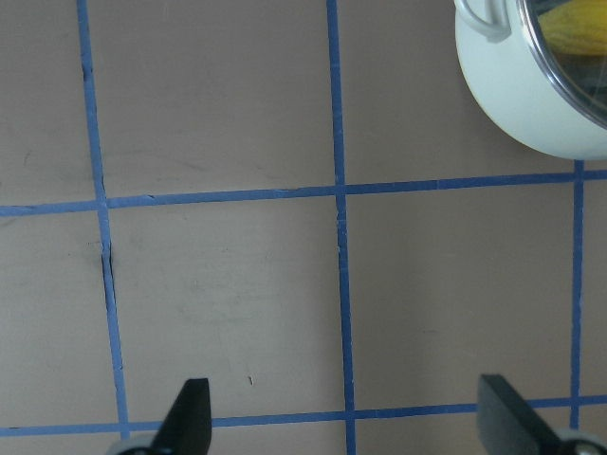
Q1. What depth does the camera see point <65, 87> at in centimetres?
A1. About 42.7 cm

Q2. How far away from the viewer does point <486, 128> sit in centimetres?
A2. About 43.3 cm

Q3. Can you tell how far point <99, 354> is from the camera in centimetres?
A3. About 45.8 cm

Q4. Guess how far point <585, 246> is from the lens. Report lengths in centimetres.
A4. About 44.7 cm

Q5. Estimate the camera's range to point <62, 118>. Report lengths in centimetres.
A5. About 43.1 cm

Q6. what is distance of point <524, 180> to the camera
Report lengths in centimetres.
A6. About 43.9 cm

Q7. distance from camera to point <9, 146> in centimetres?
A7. About 43.3 cm

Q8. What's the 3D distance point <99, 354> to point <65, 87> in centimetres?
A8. About 27.1 cm

